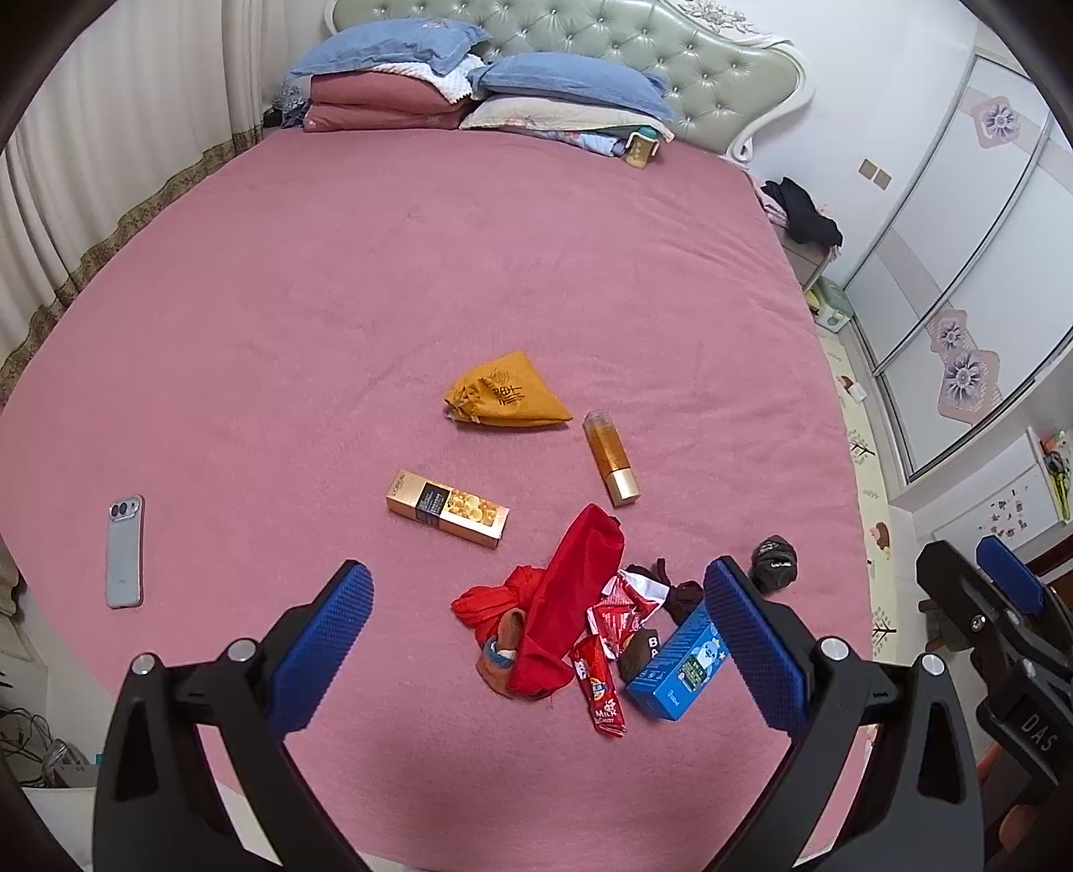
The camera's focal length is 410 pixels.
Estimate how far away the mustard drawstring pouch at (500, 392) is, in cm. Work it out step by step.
Physical size ≈ 13.0 cm
Opposite edges: (445, 401), (547, 386)
Size in pixels = sqrt((547 - 445)^2 + (401 - 386)^2) = 103 px
Depth = focal length * physical size / size in pixels = 410 * 13.0 / 103 = 51.7 cm
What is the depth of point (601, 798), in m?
0.301
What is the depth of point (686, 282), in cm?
74.1
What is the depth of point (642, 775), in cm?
31.8
